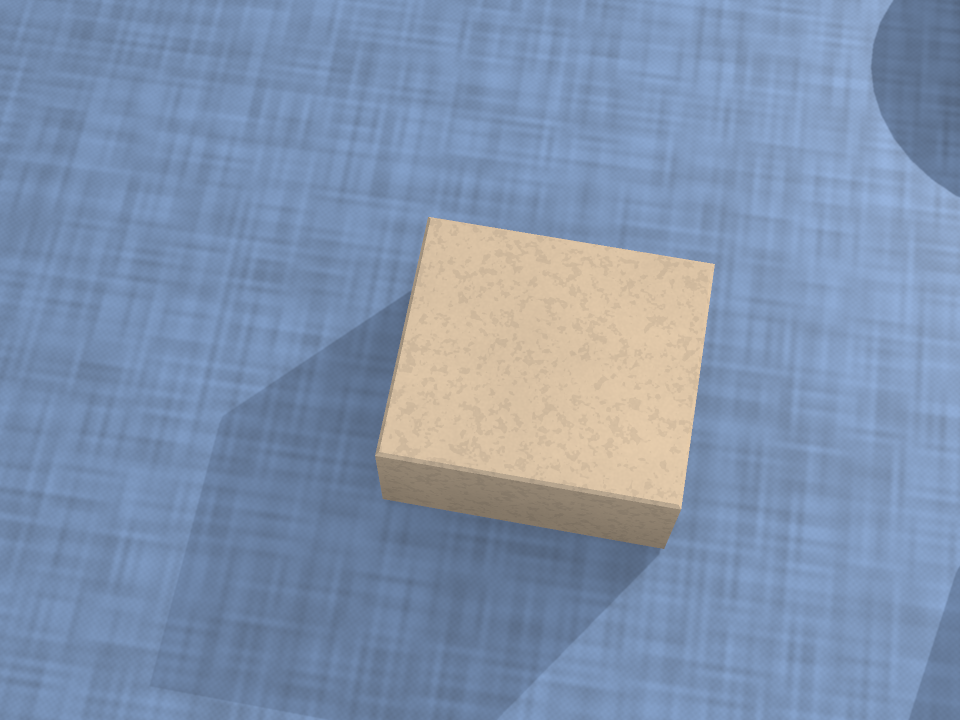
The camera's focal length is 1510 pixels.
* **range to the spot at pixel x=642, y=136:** 41.1 cm
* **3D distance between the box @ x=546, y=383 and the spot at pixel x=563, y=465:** 2.0 cm
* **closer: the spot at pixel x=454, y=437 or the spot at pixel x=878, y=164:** The spot at pixel x=454, y=437
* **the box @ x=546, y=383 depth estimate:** 34.6 cm
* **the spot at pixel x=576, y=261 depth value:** 35.9 cm
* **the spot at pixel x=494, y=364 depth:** 34.8 cm
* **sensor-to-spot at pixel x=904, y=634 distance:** 35.9 cm
